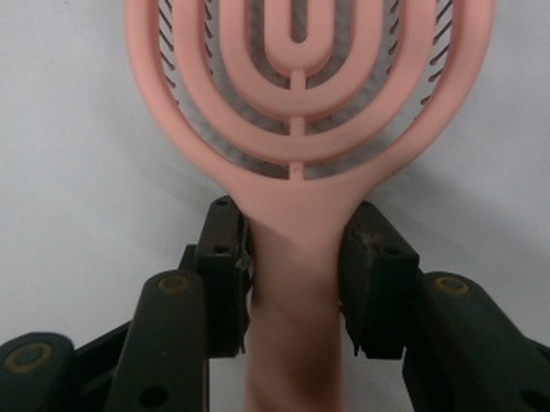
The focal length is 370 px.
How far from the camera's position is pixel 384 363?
10.7cm

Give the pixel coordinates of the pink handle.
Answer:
(294, 258)

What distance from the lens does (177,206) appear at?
10.8 centimetres

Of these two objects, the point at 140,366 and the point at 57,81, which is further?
the point at 57,81

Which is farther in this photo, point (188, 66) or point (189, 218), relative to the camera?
point (189, 218)

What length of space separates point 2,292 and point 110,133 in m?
0.057

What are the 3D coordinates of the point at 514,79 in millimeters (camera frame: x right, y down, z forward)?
(70, -37, 114)

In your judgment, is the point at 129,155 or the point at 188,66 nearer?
the point at 188,66

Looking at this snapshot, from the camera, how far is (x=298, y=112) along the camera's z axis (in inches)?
2.68

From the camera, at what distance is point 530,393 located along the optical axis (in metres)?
0.048

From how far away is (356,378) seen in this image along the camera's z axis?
0.107 metres

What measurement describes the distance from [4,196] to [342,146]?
99 mm

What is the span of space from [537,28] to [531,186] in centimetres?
4.6

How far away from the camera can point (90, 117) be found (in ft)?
0.348

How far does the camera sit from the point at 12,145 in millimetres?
105

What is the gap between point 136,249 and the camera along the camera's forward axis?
0.107 m

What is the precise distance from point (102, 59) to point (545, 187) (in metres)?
0.136

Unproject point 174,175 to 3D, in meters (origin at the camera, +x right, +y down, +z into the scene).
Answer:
(-0.030, -0.009, 0.108)
